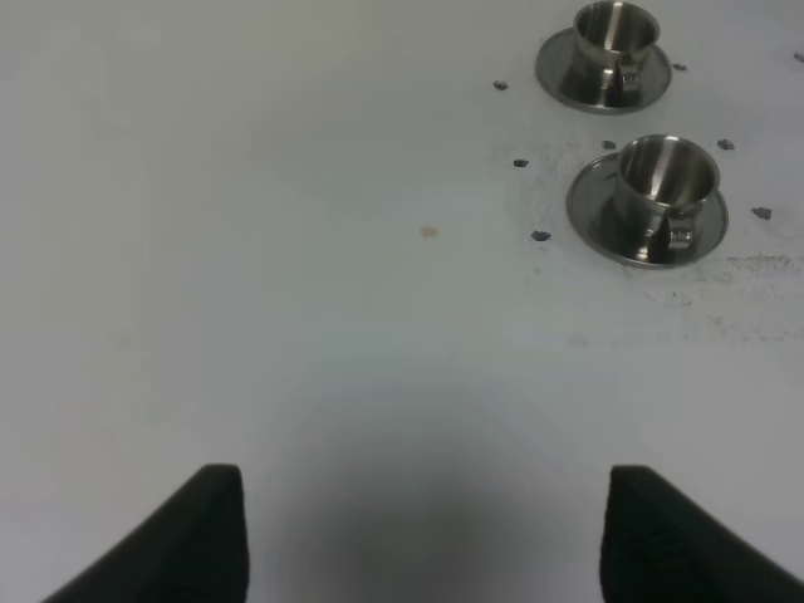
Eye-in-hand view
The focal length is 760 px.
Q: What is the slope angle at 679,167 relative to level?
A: 51 degrees.
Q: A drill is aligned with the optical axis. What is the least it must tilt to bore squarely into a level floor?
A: 35 degrees.
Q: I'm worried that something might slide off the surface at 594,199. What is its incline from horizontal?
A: 26 degrees.
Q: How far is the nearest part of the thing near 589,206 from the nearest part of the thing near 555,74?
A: 0.05 m.
